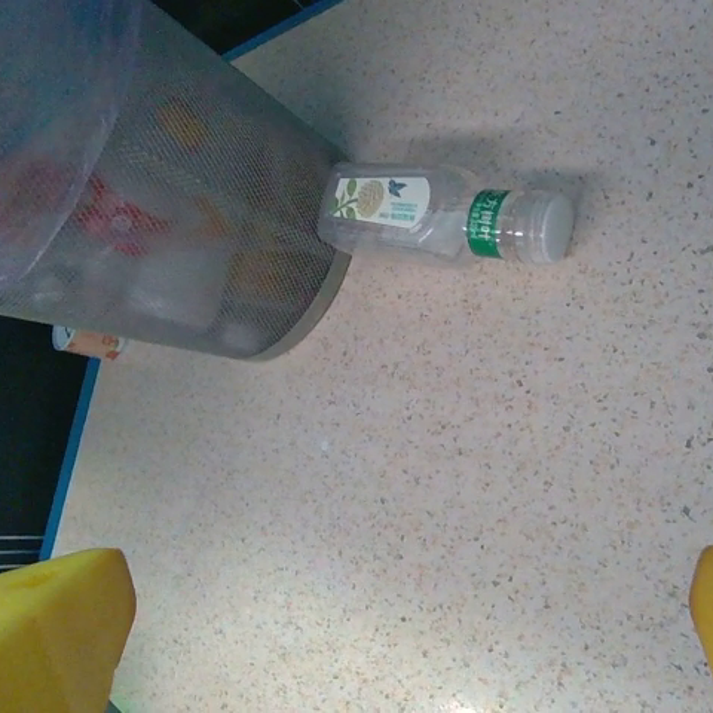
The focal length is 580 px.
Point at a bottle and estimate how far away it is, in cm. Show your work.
Location: (431, 216)
Edge pixels: (444, 265), (447, 167)
Span in the image = √((447 − 444)² + (265 − 167)²) = 98 px
True span ≈ 5.9 cm
Depth = focal length × true span / span in the image = 580 × 5.9 / 98 = 34.9 cm
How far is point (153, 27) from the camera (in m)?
0.325
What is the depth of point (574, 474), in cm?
30.6
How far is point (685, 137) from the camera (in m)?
0.308
